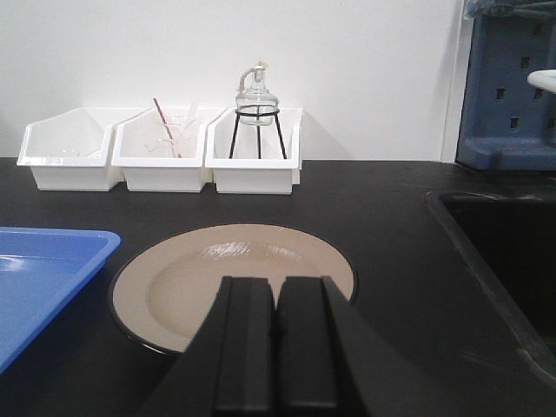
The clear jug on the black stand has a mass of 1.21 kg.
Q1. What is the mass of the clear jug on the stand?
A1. The clear jug has a mass of 1.21 kg.

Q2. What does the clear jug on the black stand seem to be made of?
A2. Clear glass or plastic

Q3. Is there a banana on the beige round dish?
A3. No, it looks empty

Q4. At what distance from the camera does the tray at 43,261 appear (mm)? Roughly is fine. Return JSON.
A4. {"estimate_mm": 526}

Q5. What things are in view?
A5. A round beige dish, a blue tray, three white bins, a thin reddish stick, a clear jug on a black stand, a blue panel with slots, a dark recessed area, and black gripper fingers are in view.

